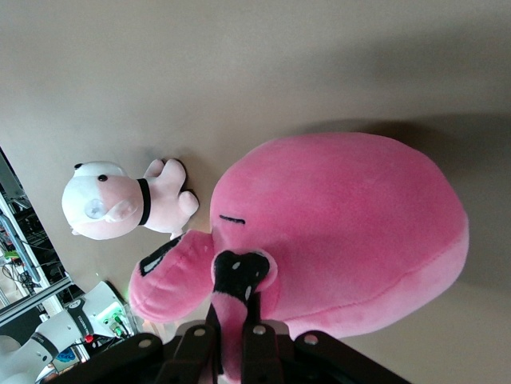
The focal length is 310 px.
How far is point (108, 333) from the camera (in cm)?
107.2
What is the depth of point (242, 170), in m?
0.22
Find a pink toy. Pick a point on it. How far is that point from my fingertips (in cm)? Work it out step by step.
Where the fingertips would meet: at (237, 305), depth ~ 16.4 cm
Pink toy: at (355, 223), depth ~ 17.7 cm
Ahead = object depth - fingertip depth = 17.7 - 16.4 = 1.3 cm
Right of the fingertips ~ 6.7 cm
Down from the fingertips ~ -4.2 cm
Total distance = sqrt(ahead**2 + right**2 + down**2) = sqrt(1.3**2 + 6.7**2 + (-4.2)**2) = 8.0 cm
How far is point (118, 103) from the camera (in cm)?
55.1
